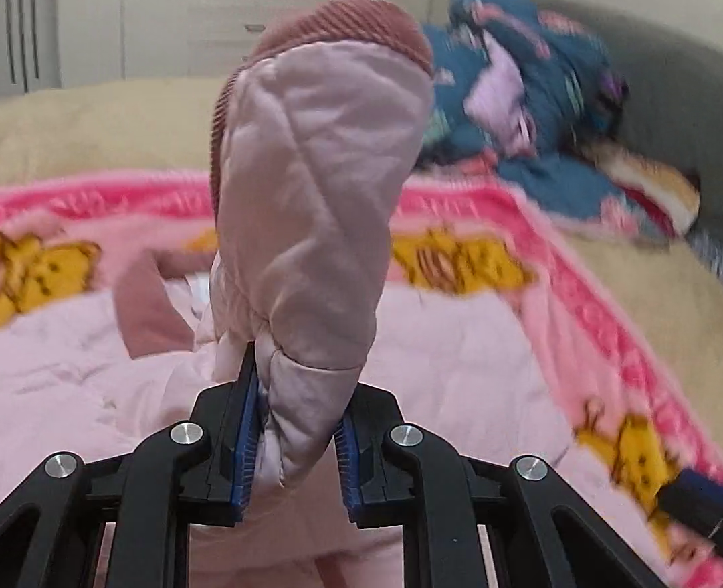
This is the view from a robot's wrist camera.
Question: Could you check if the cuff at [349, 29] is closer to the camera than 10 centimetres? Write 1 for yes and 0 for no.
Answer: 1

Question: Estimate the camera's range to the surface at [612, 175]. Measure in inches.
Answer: 40.7 inches.

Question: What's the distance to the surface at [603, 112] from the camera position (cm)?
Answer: 115.2 centimetres.

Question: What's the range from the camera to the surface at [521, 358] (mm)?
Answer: 362 millimetres.

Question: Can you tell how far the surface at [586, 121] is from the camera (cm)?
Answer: 115.9 centimetres.

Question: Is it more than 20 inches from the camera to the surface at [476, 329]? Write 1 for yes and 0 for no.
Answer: 0

